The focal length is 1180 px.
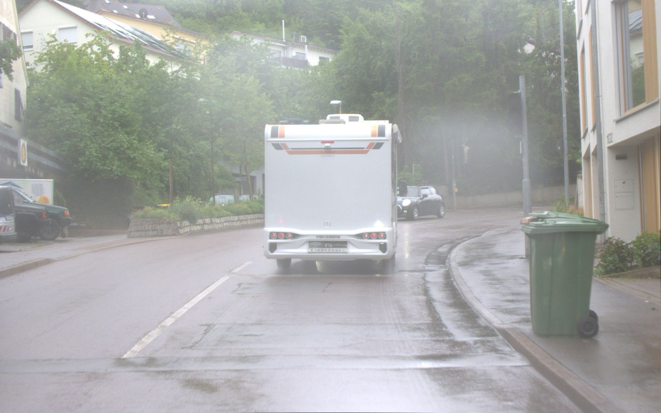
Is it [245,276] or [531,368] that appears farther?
[245,276]

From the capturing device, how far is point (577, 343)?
415 inches

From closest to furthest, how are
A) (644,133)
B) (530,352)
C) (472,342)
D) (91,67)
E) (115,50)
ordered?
(530,352) → (472,342) → (644,133) → (91,67) → (115,50)

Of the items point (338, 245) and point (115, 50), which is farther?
point (115, 50)

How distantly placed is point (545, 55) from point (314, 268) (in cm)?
5141

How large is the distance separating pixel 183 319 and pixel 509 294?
15.8 feet

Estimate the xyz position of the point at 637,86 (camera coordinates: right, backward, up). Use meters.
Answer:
(6.02, -22.99, 2.25)

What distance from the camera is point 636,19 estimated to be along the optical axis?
75.6ft

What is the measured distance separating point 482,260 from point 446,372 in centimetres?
1419

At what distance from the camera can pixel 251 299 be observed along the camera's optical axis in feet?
52.8

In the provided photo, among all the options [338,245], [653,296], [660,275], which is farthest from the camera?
[338,245]

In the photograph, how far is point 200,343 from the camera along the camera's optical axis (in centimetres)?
1150

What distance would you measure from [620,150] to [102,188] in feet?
124

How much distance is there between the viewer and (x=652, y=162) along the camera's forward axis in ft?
76.0

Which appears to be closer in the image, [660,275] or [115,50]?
[660,275]

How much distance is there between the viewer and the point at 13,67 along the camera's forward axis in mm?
19211

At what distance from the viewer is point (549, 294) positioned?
10.7 metres

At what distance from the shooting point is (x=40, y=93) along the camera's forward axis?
2568 inches

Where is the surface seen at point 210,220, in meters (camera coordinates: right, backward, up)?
(-3.78, -37.82, -0.56)

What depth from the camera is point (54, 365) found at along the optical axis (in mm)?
10069

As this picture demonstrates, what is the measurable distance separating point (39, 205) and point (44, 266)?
1489 centimetres

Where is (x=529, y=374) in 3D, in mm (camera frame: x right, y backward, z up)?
(1652, -9700, -1408)

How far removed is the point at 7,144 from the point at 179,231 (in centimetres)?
1178
